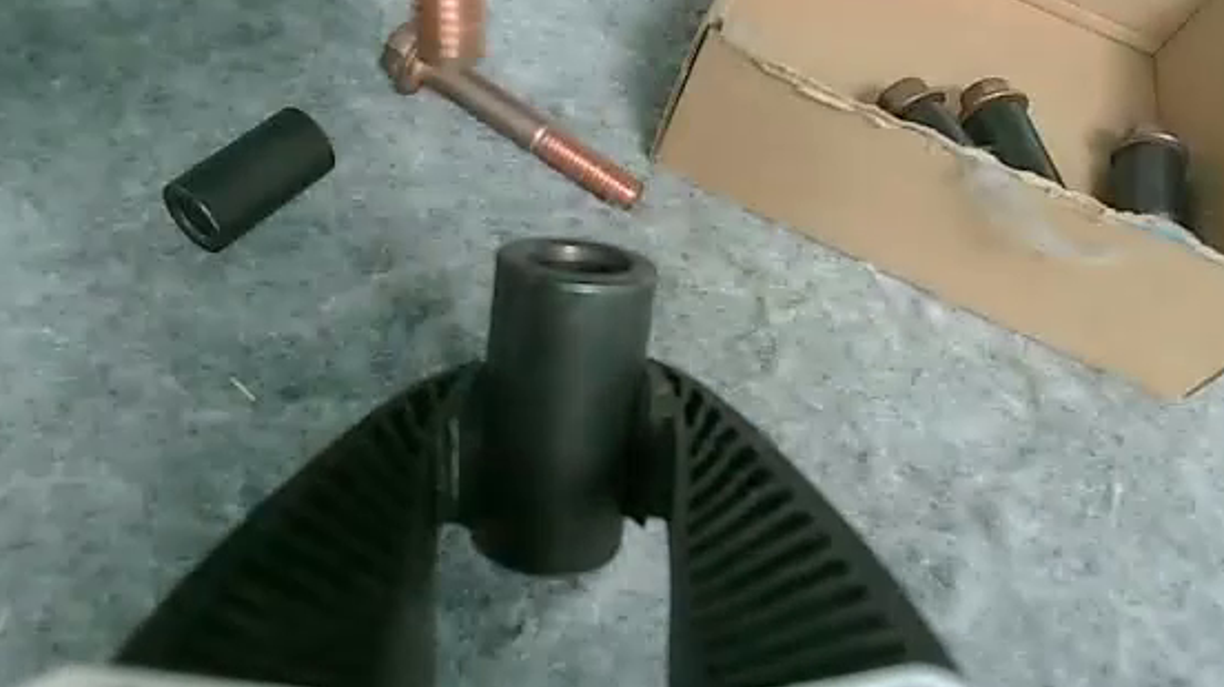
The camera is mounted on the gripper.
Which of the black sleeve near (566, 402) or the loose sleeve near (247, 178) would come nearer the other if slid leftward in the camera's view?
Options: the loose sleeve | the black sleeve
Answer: the black sleeve
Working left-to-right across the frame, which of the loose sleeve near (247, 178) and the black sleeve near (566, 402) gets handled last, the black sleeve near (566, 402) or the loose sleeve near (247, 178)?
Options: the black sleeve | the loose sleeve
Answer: the black sleeve
